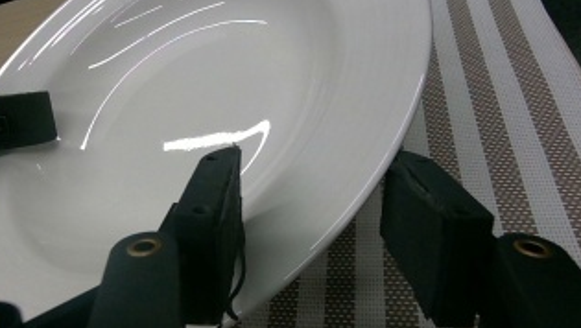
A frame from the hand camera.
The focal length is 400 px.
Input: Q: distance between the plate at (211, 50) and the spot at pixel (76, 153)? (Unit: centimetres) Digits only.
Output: 8.0
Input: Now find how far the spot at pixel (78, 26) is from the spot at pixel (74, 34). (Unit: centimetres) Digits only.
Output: 0.5
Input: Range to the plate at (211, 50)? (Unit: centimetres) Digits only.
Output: 18.8
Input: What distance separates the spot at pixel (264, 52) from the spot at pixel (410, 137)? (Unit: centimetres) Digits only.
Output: 8.2
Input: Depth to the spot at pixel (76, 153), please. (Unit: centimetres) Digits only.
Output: 18.4
